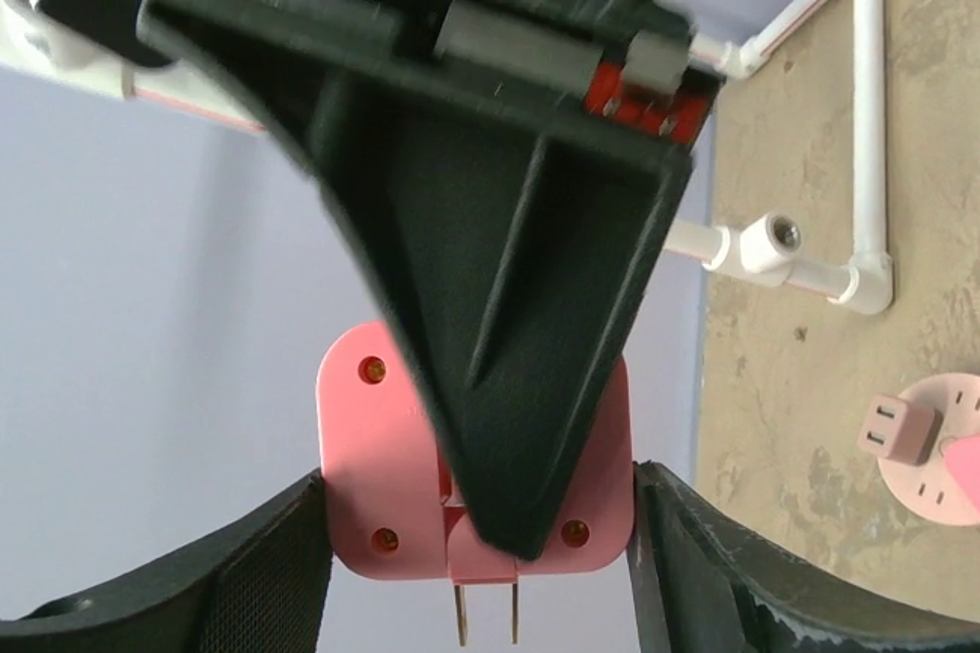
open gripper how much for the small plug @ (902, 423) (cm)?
About 4.7 centimetres
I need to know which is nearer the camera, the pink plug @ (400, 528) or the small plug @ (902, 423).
The pink plug
